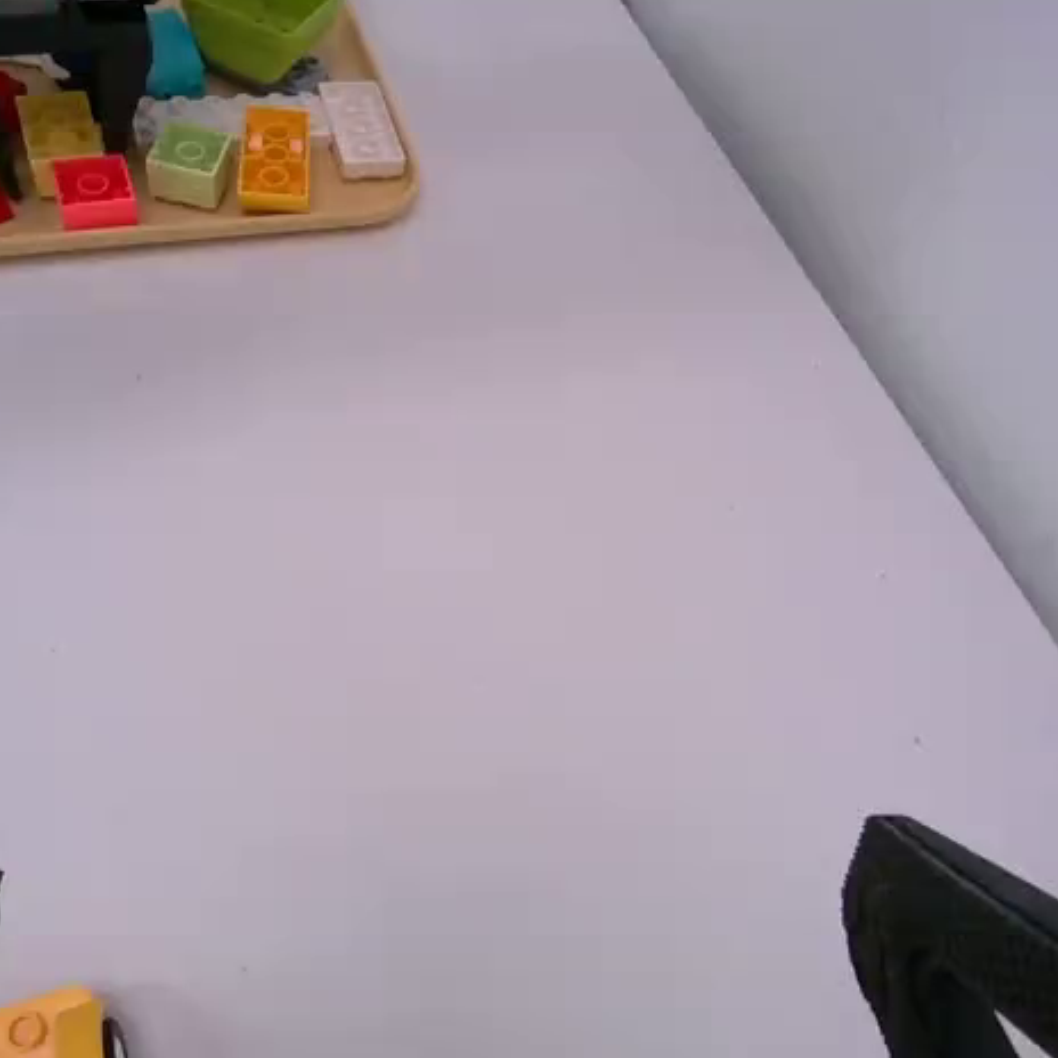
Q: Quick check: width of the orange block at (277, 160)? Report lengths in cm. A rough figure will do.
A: About 3 centimeters.
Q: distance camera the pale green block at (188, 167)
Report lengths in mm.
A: About 409 millimeters.
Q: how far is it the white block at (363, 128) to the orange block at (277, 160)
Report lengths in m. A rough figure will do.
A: About 0.06 meters.
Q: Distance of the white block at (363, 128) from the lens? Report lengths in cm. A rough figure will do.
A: About 46 centimeters.
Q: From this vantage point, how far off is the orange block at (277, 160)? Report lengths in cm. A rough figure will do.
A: About 42 centimeters.
